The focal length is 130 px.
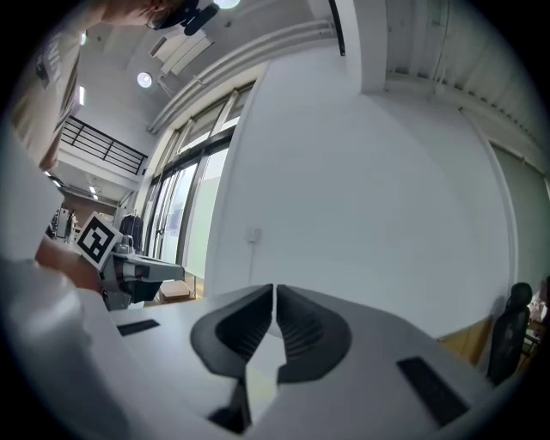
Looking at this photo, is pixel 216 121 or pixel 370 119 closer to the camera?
pixel 370 119

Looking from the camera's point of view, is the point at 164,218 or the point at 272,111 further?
the point at 164,218

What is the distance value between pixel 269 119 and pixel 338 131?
0.618 meters

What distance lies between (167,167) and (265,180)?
2952 mm

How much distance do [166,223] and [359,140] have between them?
2.769 meters

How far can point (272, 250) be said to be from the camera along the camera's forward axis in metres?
0.697

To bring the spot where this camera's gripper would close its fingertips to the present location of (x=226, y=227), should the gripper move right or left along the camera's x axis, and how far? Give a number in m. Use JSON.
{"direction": "left", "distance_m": 0.340}

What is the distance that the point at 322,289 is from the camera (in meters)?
0.549

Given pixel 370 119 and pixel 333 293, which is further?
pixel 370 119

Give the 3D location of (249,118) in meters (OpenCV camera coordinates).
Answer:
(-0.272, -1.026, 1.102)

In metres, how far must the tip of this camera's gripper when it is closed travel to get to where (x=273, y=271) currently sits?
0.604

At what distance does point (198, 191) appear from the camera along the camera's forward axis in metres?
1.679

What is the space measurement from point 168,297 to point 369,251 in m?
1.165

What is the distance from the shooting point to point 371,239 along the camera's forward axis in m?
0.514

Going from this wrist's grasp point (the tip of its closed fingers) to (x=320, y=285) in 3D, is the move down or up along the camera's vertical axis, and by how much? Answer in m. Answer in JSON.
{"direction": "down", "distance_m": 0.260}

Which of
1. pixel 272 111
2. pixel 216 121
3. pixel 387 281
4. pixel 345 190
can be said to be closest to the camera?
pixel 387 281

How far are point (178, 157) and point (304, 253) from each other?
2894 mm

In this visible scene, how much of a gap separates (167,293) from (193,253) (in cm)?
88.6

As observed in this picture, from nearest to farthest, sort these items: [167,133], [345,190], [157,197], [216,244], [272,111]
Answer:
[345,190] < [216,244] < [272,111] < [157,197] < [167,133]

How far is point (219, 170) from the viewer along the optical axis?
1.648 m

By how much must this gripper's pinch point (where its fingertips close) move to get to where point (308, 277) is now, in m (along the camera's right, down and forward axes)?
(0.164, 0.226, 0.483)

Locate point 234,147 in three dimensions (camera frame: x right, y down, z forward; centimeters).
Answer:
(-37.4, -63.8, 102.8)

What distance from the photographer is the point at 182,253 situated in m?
1.490

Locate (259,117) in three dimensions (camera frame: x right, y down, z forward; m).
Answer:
(-0.157, -0.972, 1.039)

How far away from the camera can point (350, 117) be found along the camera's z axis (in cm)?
68.6

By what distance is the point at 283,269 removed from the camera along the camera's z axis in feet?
2.131

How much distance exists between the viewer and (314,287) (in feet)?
1.859
